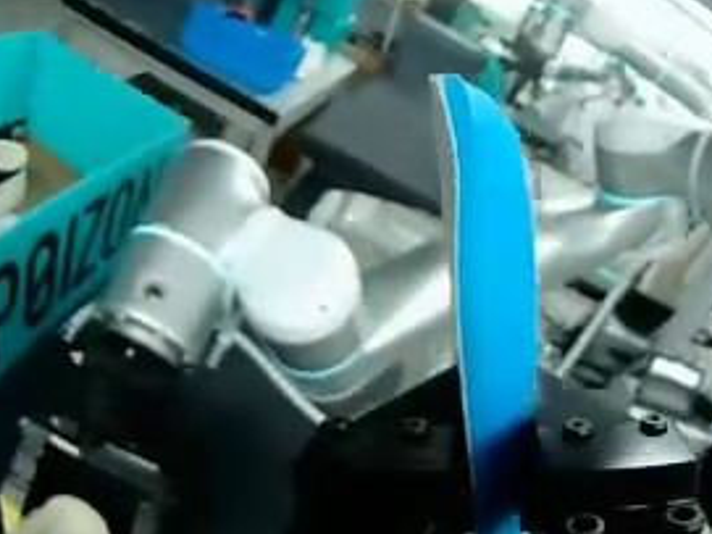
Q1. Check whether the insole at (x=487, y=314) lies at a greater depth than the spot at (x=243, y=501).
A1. No.

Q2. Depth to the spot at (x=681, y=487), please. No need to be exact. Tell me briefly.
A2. It's 72 millimetres away.

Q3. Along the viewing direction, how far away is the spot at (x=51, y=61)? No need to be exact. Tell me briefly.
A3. 643 millimetres.

